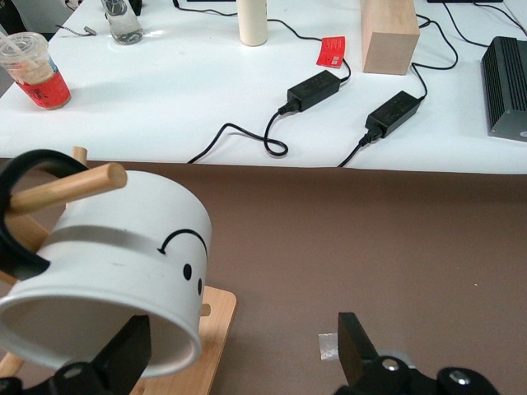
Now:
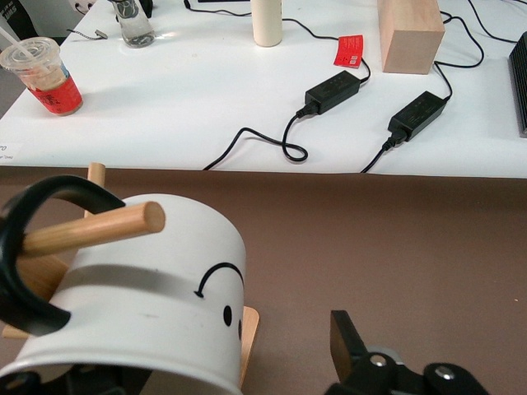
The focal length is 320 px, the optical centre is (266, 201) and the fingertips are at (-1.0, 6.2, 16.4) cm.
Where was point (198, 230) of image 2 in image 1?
[164, 200]
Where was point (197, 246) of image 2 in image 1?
[162, 213]
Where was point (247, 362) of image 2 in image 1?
[224, 341]
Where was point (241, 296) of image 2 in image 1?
[202, 260]
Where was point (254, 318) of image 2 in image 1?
[232, 301]
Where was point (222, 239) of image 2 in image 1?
[187, 210]
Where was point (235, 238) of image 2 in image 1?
[201, 211]
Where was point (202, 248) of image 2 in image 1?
[167, 215]
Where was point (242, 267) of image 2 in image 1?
[206, 237]
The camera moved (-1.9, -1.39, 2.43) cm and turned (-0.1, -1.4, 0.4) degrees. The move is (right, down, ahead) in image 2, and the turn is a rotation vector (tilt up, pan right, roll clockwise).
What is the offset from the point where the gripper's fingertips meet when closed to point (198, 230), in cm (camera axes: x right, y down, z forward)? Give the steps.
Same point in image 1: (164, 200)
Lens distortion: small
With the camera's turn undone = (164, 200) rotated by (0.1, 1.4, -0.4) degrees = (173, 200)
Disparity in y = 200 - 230 = -30 px
Pixels from centre = 200 - 201 = -1 px
Depth = (focal length * move down - pixels from centre * move ahead) / disparity = (320 * (-1.39) - (-1) * 2.43) / (-30) = (-444.8 - (-2.43)) / (-30) = -442.37 / (-30) = 14.7 cm
Right of the camera = (x - centre x) * depth / focal length = (198 - 266) * 14.7 / 320 = -3.1 cm
Down from the camera = (y - centre y) * depth / focal length = (230 - 201) * 14.7 / 320 = 1.3 cm
From the fingertips = (right, down, depth) - fingertips = (-3.1, 1.3, 14.7) - (-1.0, 6.2, 16.4) = (-2.1, -4.9, -1.7) cm
If I closed now, would that point be between the fingertips? no
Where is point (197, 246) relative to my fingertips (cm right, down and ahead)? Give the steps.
Same point in image 1: (162, 213)
Lens distortion: small
With the camera's turn undone = (162, 213) rotated by (0.1, 1.4, -0.4) degrees = (171, 213)
Disparity in y = 213 - 246 = -33 px
Pixels from centre = 213 - 201 = 12 px
Depth = (focal length * move down - pixels from centre * move ahead) / disparity = (320 * (-1.39) - 12 * 2.43) / (-33) = (-444.8 - 29.16) / (-33) = -473.96 / (-33) = 14.4 cm
Right of the camera = (x - centre x) * depth / focal length = (197 - 266) * 14.4 / 320 = -3.1 cm
Down from the camera = (y - centre y) * depth / focal length = (246 - 201) * 14.4 / 320 = 2.0 cm
From the fingertips = (right, down, depth) - fingertips = (-3.1, 2.0, 14.4) - (-1.0, 6.2, 16.4) = (-2.1, -4.2, -2.0) cm
If I closed now, would that point be between the fingertips? no
